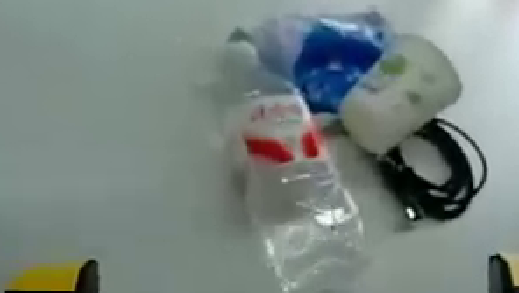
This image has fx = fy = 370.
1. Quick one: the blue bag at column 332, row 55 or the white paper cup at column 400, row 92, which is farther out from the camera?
blue bag
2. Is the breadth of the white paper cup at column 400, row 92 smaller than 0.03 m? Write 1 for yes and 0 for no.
0
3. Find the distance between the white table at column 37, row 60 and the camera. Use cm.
24.1
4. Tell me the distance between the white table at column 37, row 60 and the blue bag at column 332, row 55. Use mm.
244
